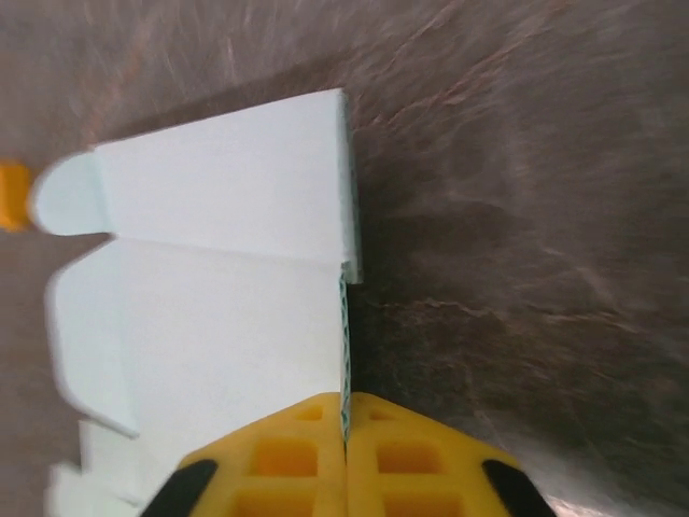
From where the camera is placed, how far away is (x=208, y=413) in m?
0.164

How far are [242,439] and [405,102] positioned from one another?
85 millimetres

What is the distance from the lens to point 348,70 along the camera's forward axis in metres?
0.118

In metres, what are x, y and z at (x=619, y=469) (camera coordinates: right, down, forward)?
(0.054, 0.043, 0.083)

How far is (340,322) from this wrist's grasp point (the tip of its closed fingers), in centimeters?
3.1

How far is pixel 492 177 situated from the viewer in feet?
0.312

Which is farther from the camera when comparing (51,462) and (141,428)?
(51,462)

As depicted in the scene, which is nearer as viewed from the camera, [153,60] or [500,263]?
[500,263]

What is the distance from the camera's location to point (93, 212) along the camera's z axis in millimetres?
196

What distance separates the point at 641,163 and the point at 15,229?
14.32 inches

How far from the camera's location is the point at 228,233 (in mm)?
144

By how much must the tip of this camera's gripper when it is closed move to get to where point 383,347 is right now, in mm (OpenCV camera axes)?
(9, -10, 23)

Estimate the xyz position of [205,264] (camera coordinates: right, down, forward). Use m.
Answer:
(-0.053, 0.003, 0.154)

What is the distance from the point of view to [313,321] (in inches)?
4.94

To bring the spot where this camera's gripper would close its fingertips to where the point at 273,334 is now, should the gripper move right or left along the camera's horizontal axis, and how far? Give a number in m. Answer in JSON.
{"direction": "left", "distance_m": 0.025}

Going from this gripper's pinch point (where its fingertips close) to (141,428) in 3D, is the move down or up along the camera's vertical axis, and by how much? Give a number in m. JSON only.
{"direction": "down", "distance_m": 0.048}

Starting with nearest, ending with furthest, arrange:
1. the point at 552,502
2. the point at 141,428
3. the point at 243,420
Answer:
the point at 552,502 < the point at 243,420 < the point at 141,428

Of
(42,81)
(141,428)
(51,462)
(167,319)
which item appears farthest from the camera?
(51,462)

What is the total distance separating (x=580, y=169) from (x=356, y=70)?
0.211 feet

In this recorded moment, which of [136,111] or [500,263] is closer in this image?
[500,263]

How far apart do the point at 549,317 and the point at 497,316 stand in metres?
0.011

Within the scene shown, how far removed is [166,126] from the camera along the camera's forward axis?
0.584ft

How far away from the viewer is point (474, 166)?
3.85 inches

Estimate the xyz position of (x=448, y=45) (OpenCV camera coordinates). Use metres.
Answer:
(0.024, -0.050, 0.099)

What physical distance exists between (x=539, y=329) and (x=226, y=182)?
0.105 metres

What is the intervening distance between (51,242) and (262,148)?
0.223 m

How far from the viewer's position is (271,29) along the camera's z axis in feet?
0.444
